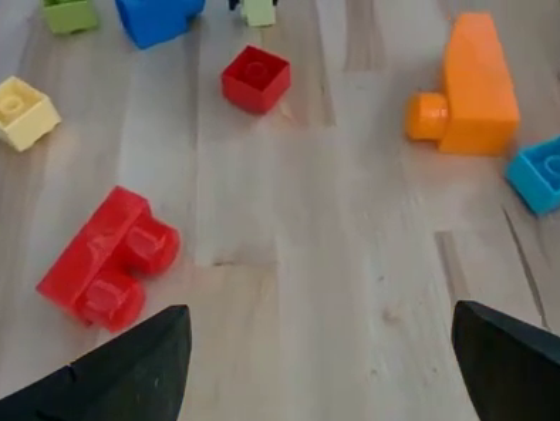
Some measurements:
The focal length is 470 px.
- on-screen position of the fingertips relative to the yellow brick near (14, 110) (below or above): below
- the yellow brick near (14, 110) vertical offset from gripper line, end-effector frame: up 0.04 m
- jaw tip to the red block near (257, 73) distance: 0.22 m
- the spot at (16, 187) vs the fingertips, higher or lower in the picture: higher
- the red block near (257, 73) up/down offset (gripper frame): up 0.06 m
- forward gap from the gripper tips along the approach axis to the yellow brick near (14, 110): 0.18 m
